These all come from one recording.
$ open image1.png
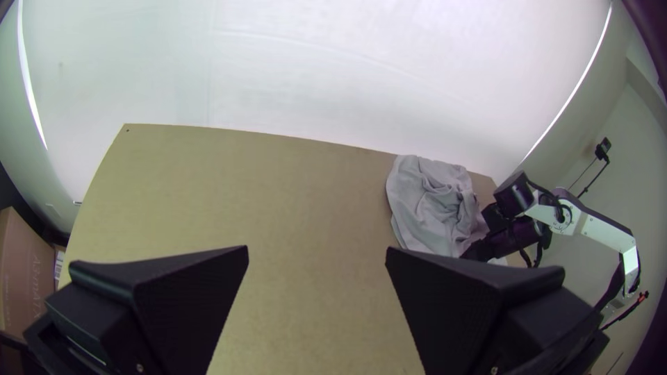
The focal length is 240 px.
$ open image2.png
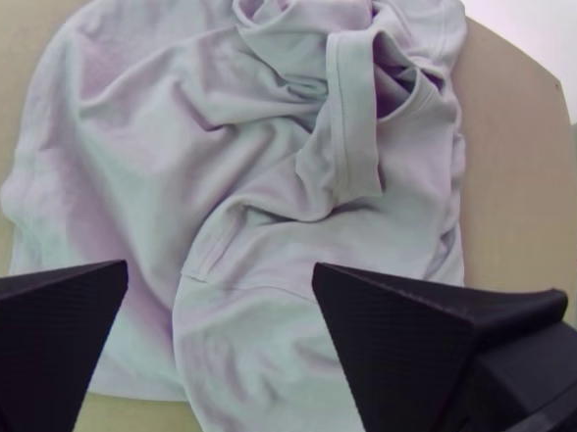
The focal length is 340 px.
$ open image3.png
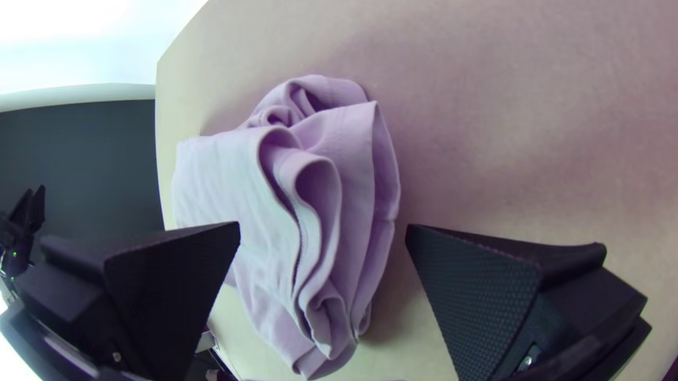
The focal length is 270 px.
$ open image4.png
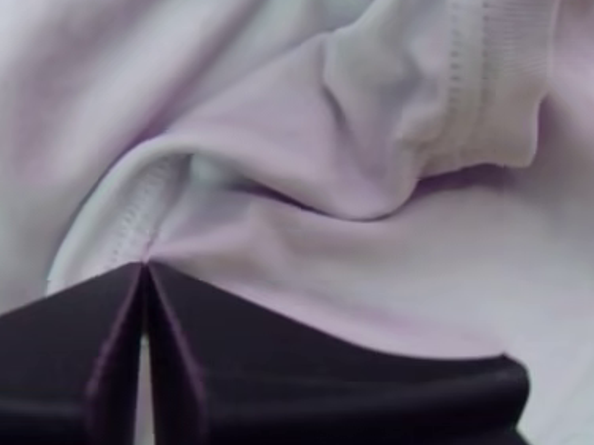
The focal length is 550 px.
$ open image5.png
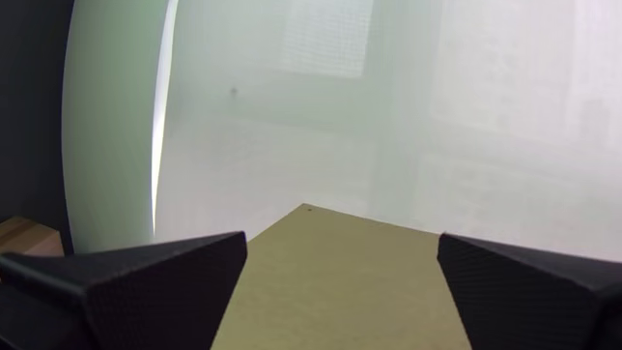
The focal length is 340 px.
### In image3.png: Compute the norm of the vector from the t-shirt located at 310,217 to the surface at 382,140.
4.2 centimeters

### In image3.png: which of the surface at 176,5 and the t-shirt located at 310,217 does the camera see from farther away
The surface at 176,5

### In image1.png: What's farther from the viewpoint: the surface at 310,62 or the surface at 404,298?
The surface at 310,62

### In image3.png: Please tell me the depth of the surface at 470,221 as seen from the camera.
11.5 centimeters

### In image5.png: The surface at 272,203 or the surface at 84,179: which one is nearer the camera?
The surface at 272,203

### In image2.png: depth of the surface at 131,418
17.8 centimeters

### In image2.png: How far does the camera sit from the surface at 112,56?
19.5 centimeters

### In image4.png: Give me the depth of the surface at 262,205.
11.6 centimeters

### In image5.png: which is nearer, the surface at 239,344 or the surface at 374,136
The surface at 239,344

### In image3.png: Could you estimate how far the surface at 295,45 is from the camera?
17.1 centimeters

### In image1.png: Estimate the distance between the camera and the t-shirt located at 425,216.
48.7 centimeters

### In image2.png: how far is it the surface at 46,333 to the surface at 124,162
14.0 centimeters

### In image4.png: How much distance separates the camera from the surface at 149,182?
10.9 centimeters

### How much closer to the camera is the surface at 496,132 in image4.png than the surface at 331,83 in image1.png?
36.5 centimeters

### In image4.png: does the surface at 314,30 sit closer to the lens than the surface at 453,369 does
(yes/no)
No

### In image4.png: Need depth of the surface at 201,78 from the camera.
12.0 centimeters

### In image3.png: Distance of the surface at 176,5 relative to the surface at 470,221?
49.5 centimeters

